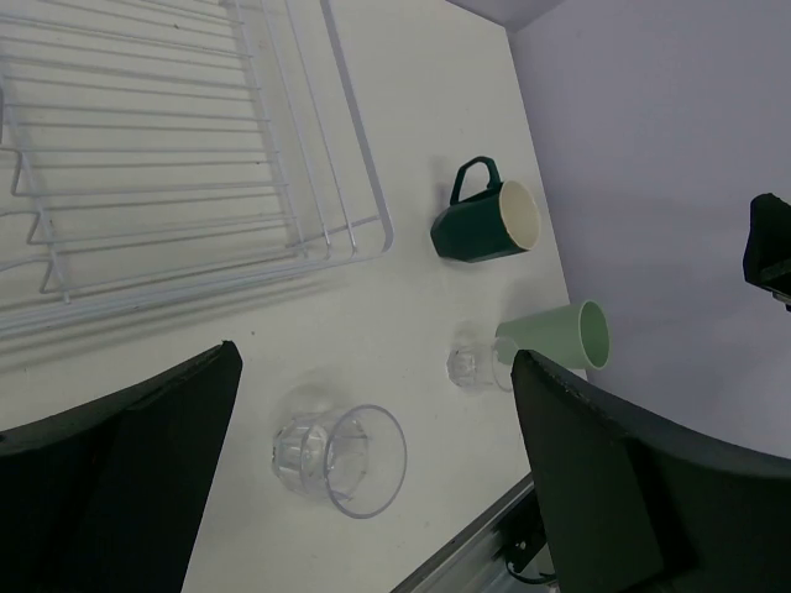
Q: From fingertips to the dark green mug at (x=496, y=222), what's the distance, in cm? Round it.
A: around 41 cm
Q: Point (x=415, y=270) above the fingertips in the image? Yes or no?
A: yes
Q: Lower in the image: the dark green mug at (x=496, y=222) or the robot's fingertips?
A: the robot's fingertips
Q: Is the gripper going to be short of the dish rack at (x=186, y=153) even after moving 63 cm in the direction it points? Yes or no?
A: no
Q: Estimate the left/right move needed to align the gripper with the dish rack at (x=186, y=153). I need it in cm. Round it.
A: left: 17 cm
